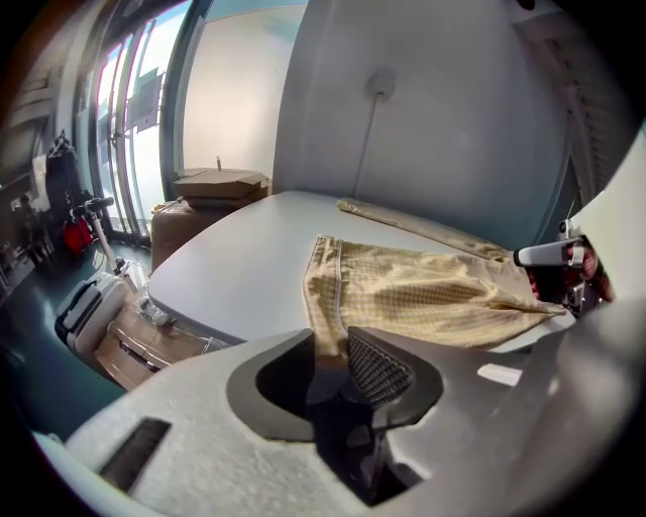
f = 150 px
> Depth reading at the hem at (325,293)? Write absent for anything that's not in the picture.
Around 14.0 centimetres.
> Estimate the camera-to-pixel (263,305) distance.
Around 12.4 centimetres.
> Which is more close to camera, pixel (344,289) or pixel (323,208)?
Pixel (344,289).
